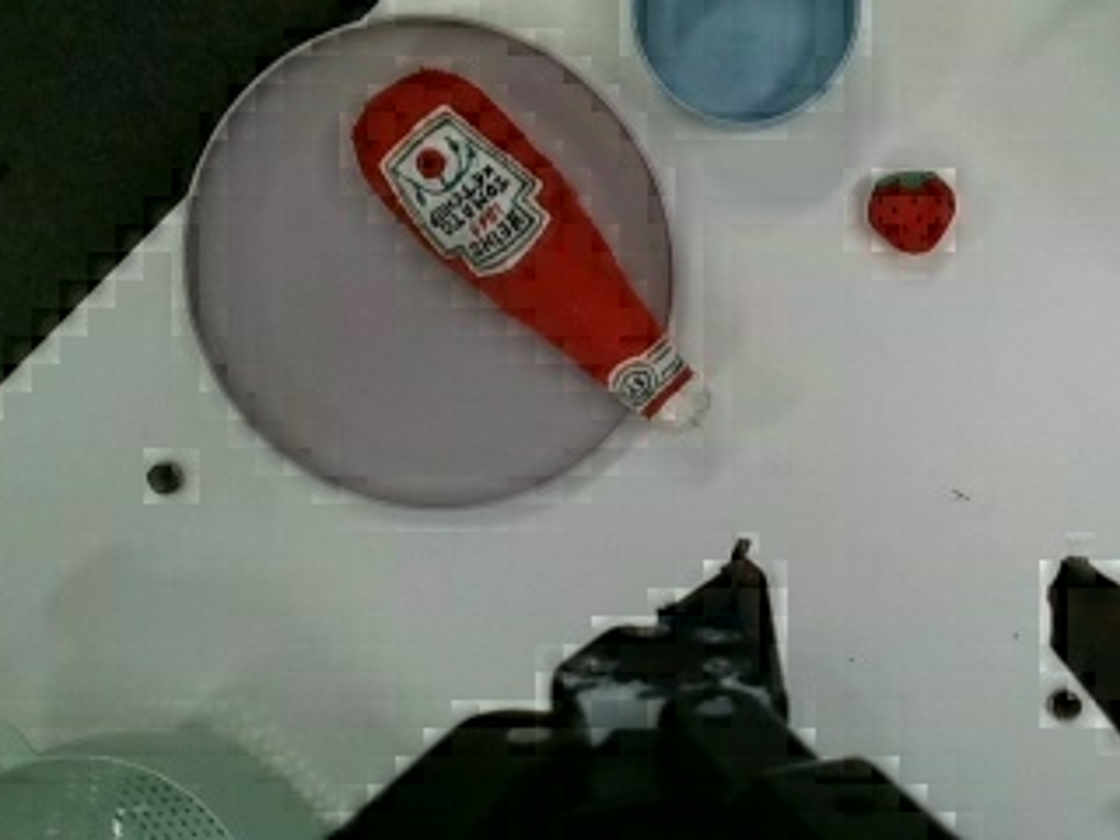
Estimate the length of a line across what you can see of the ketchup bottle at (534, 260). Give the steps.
True size ~ 5.6 cm
Opposite edges: (496, 299), (583, 213)
Apparent size = sqrt((583 - 496)**2 + (299 - 213)**2) = 122 px
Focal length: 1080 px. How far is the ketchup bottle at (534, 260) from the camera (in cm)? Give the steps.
Depth = focal length * true size / apparent size = 1080 * 5.6 / 122 = 49.6 cm
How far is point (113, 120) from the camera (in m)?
1.127
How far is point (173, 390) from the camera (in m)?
0.540
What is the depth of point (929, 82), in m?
0.547
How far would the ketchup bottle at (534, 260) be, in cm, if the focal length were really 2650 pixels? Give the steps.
Depth = focal length * true size / apparent size = 2650 * 5.6 / 122 = 121.6 cm
